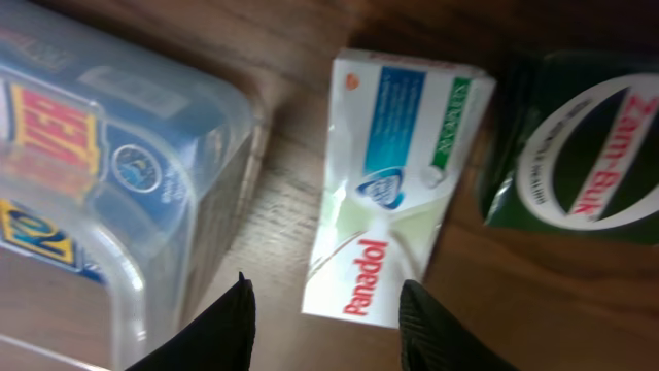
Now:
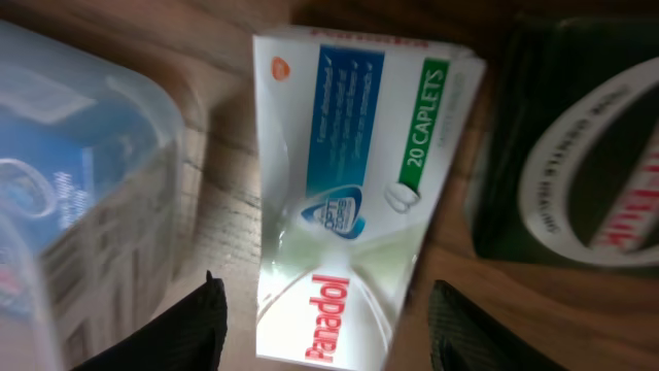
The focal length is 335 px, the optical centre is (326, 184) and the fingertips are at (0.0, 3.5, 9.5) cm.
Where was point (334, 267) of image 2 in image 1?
[377, 233]
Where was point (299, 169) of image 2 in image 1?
[359, 155]
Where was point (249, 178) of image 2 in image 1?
[301, 167]
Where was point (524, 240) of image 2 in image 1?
[519, 210]
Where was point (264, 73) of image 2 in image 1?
[339, 85]
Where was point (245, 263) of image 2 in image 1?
[289, 239]
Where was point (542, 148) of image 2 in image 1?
[534, 141]
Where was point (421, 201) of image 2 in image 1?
[446, 179]
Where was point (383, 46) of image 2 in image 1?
[426, 68]
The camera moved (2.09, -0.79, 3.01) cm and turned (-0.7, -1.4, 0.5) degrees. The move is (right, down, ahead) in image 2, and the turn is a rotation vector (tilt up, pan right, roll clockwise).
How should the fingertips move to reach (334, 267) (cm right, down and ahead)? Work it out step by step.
Match in image 1: (377, 233)
Lens distortion: small
Corrected for the turn = (377, 233) rotated by (0.7, 1.4, -0.5) degrees = (386, 229)
Parallax in x = 386 - 334 = 52 px
Pixels from centre = 386 - 326 = 60 px
Depth = (focal length × move right - pixels from centre × move ahead) / parallax = (335 × 2.09 - 60 × 3.01) / 52 = (700.15 - 180.6) / 52 = 519.55 / 52 = 10.0 cm
Right of the camera = (x - centre x) × depth / focal length = (334 - 326) × 10.0 / 335 = 0.2 cm
Down from the camera = (y - centre y) × depth / focal length = (267 - 184) × 10.0 / 335 = 2.5 cm
From the fingertips = (right, down, depth) - fingertips = (0.2, 2.5, 10.0) - (0.0, 3.5, 9.5) = (0.2, -1.0, 0.5) cm
Would the fingertips close on that exact spot? maybe
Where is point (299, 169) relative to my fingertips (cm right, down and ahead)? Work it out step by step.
Match in image 1: (359, 155)
Lens distortion: small
Corrected for the turn = (359, 155) rotated by (0.7, 1.4, -0.5) degrees = (367, 150)
Parallax in x = 367 - 299 = 68 px
Pixels from centre = 367 - 326 = 41 px
Depth = (focal length × move right - pixels from centre × move ahead) / parallax = (335 × 2.09 - 41 × 3.01) / 68 = (700.15 - 123.41) / 68 = 576.74 / 68 = 8.5 cm
Right of the camera = (x - centre x) × depth / focal length = (299 - 326) × 8.5 / 335 = -0.7 cm
Down from the camera = (y - centre y) × depth / focal length = (169 - 184) × 8.5 / 335 = -0.4 cm
From the fingertips = (right, down, depth) - fingertips = (-0.7, -0.4, 8.5) - (0.0, 3.5, 9.5) = (-0.7, -3.9, -1.0) cm
Would the fingertips close on that exact spot? no
